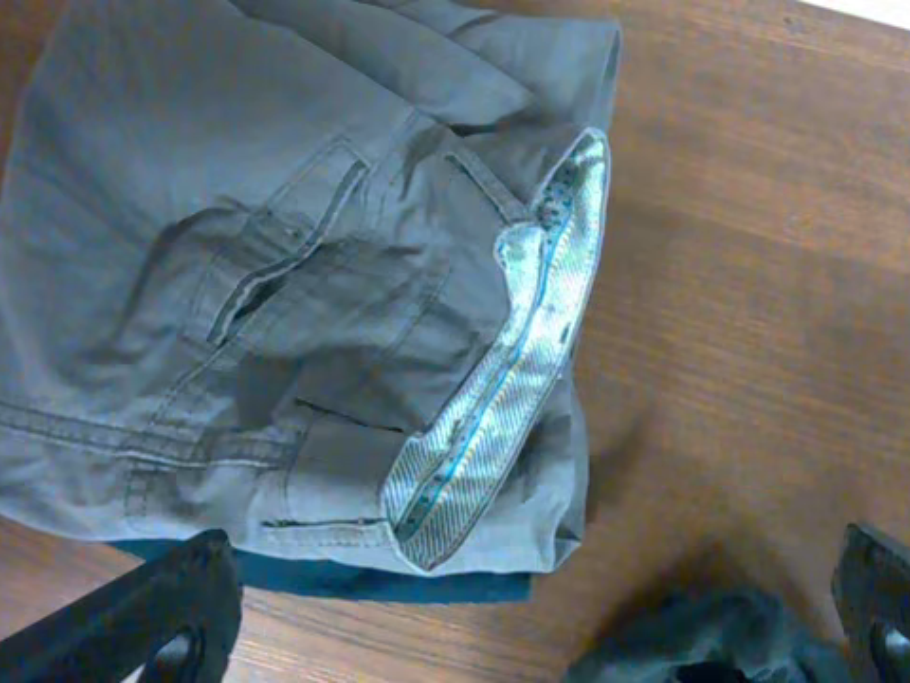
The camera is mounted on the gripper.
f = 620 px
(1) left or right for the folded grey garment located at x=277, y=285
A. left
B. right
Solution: A. left
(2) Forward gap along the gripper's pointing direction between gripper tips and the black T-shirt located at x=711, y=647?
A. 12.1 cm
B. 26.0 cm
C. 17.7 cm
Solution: A. 12.1 cm
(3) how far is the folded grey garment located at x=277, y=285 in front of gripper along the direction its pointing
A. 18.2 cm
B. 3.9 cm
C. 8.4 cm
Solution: A. 18.2 cm
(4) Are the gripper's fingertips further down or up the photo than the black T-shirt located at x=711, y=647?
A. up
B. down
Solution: A. up
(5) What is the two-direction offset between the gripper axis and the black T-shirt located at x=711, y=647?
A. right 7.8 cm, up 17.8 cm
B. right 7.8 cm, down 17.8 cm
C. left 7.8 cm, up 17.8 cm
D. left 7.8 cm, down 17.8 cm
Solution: B. right 7.8 cm, down 17.8 cm
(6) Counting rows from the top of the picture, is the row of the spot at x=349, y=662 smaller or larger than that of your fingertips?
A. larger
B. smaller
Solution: A. larger
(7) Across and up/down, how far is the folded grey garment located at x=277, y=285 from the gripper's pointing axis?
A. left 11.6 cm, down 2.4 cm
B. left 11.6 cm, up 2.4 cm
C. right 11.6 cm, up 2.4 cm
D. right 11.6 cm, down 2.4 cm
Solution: A. left 11.6 cm, down 2.4 cm
